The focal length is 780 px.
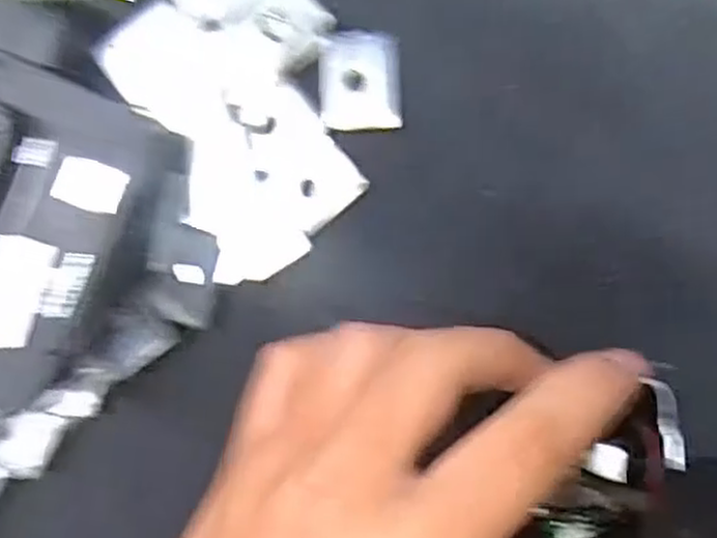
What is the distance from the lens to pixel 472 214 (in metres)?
0.238

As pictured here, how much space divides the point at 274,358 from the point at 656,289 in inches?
4.57

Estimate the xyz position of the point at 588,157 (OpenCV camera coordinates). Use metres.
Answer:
(0.069, -0.034, 0.236)

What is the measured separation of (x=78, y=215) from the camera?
0.598 feet

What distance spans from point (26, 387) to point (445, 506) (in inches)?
3.95

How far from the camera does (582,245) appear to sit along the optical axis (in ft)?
0.778

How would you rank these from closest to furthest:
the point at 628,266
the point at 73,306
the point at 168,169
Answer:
the point at 73,306 → the point at 168,169 → the point at 628,266

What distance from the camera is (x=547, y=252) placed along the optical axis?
9.35 inches

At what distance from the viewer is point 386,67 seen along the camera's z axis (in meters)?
0.231

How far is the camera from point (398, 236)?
0.772 ft

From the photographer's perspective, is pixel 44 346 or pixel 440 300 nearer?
pixel 44 346

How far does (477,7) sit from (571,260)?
0.081 meters

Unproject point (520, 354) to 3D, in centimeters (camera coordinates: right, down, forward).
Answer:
(4.4, 2.3, 21.3)

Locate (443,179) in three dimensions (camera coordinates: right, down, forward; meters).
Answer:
(0.026, -0.027, 0.237)

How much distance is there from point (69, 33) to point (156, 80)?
0.094ft

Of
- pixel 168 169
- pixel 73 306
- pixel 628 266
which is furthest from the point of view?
pixel 628 266

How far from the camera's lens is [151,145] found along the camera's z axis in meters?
0.209

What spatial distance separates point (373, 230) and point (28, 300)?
98 millimetres

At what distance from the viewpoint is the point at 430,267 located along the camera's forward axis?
0.235 m

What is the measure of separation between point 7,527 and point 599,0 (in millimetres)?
237

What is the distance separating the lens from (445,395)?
0.201 meters

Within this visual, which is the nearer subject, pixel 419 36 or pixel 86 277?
pixel 86 277

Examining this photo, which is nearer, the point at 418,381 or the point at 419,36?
the point at 418,381
